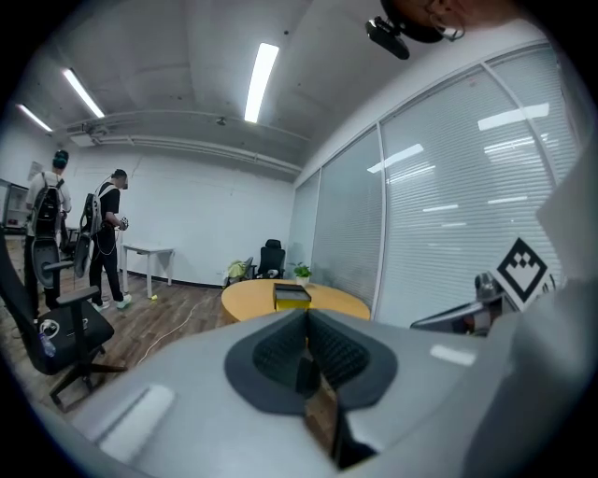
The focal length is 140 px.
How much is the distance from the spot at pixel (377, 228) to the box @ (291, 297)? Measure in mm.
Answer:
Just about 812 millimetres.
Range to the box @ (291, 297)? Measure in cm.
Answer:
I'd estimate 75.1 centimetres.
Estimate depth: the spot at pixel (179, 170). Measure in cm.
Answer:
Maybe 225.5 centimetres.
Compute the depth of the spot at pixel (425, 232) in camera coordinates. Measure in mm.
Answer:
I'd estimate 685 millimetres.
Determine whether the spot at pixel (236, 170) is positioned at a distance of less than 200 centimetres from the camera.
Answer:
No
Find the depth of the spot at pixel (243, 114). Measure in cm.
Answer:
That's 201.4 centimetres.
